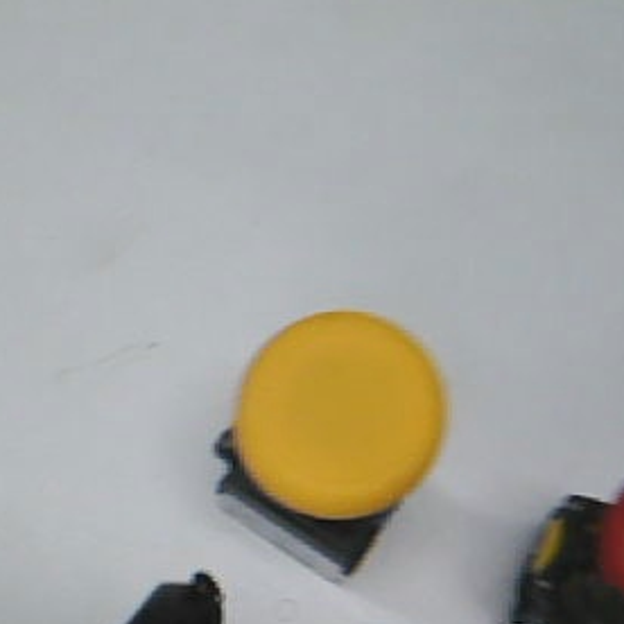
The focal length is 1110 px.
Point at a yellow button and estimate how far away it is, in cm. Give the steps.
Location: (344, 399)
Opposite edges: (236, 416), (444, 416)
Apparent size = 444 − 236 = 208 px
Real size ≈ 3.7 cm
Depth = focal length × real size ÷ apparent size = 1110 × 3.7 ÷ 208 = 19.7 cm
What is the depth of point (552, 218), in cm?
29.6
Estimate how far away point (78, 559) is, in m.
0.255
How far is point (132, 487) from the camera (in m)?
0.261
